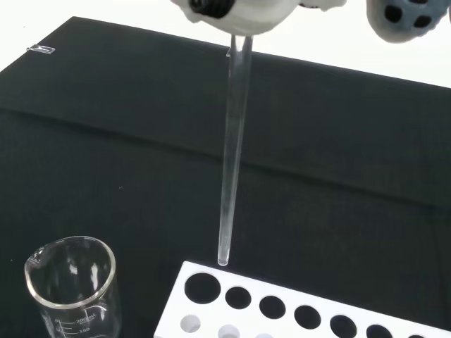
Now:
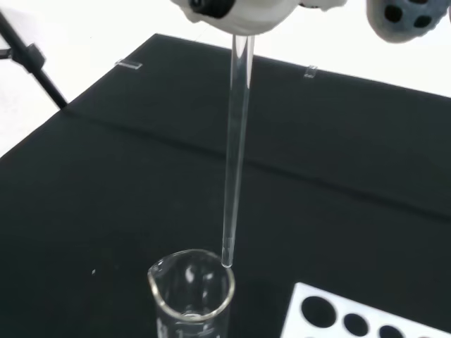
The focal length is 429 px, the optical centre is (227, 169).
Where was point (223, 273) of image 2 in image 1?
[106, 258]
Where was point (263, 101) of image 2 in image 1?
[182, 82]
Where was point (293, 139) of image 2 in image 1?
[210, 120]
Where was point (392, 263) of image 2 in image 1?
[297, 235]
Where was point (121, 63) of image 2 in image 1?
[33, 48]
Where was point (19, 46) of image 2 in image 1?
out of view
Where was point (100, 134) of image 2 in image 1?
[4, 123]
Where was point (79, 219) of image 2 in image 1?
out of view
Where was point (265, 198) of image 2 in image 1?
[176, 180]
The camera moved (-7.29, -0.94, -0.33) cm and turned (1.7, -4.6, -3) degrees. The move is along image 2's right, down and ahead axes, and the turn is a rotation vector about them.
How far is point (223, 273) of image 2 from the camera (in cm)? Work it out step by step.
Same point in image 1: (106, 258)
Lens distortion: small
With the camera's turn undone = (106, 258) rotated by (-1.7, 4.6, 3) degrees = (137, 264)
Disparity in x = 137 - 223 = -86 px
Pixels from centre = 137 - 227 = -90 px
Depth = (focal length × move right - pixels from centre × move ahead) / disparity = (429 × (-7.29) - (-90) × (-0.33)) / (-86) = (-3127.41 - 29.7) / (-86) = -3157.11 / (-86) = 36.7 cm
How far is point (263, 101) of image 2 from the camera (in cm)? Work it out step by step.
Same point in image 1: (182, 82)
Lens distortion: small
With the camera's turn undone = (182, 82) rotated by (-1.7, 4.6, 3) degrees = (221, 94)
Disparity in x = 221 - 263 = -42 px
Pixels from centre = 221 - 227 = -6 px
Depth = (focal length × move right - pixels from centre × move ahead) / disparity = (429 × (-7.29) - (-6) × (-0.33)) / (-42) = (-3127.41 - 1.98) / (-42) = -3129.39 / (-42) = 74.5 cm
